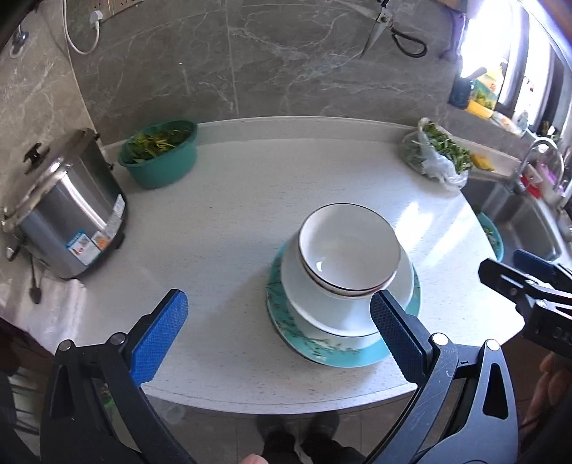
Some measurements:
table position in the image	column 232, row 213
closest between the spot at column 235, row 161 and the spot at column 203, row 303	spot at column 203, row 303
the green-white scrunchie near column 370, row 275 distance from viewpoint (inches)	Can't see any green-white scrunchie
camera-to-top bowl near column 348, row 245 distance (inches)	9.6
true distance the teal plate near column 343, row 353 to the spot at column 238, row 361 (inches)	4.9
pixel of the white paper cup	White paper cup not found
